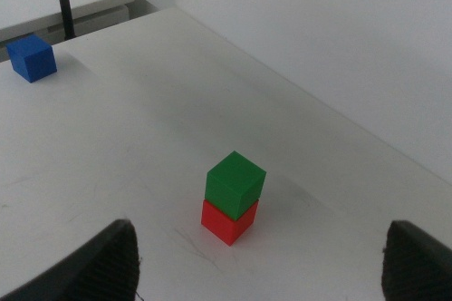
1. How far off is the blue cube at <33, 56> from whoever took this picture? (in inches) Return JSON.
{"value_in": 26.7}
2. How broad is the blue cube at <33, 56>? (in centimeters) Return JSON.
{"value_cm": 7.7}
